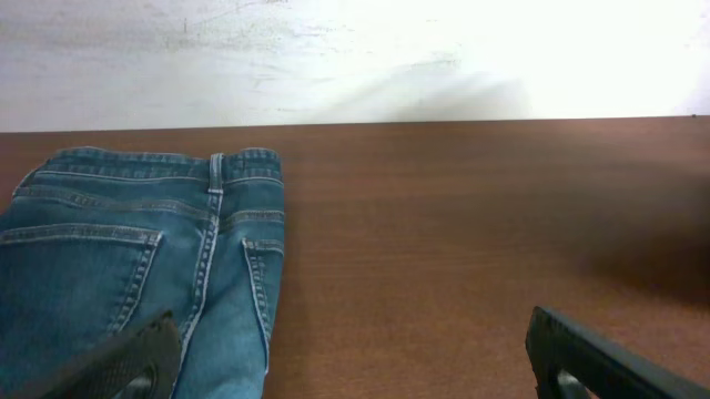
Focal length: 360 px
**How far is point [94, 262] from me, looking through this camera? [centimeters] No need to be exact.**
29 centimeters

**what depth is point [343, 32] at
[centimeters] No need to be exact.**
44 centimeters

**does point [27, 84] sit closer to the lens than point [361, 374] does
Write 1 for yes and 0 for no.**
0

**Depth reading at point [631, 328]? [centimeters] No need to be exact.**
34 centimeters

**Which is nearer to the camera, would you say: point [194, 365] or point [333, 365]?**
point [194, 365]

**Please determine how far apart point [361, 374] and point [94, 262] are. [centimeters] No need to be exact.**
23 centimeters

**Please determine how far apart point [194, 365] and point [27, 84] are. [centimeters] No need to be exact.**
44 centimeters

